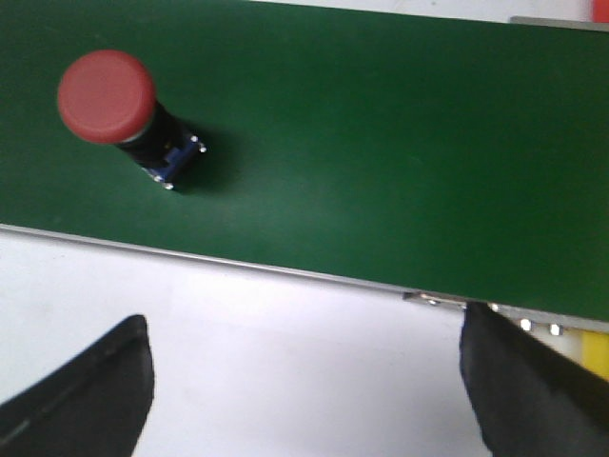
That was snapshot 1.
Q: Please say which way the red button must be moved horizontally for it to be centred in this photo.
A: right
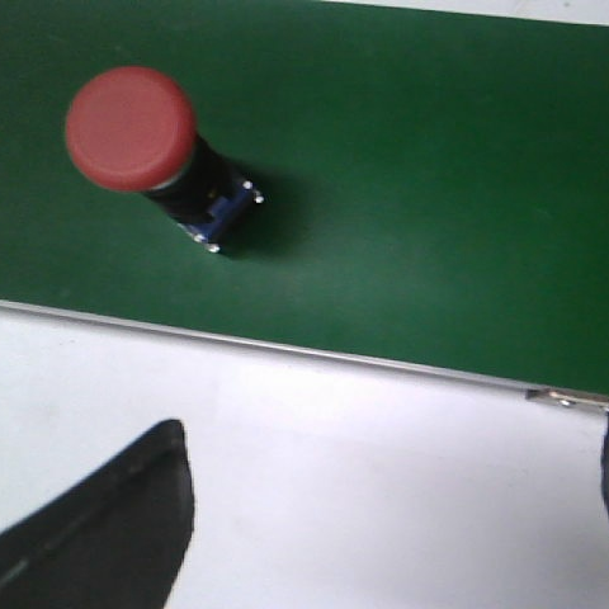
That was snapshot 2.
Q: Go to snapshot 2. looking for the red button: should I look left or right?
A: left
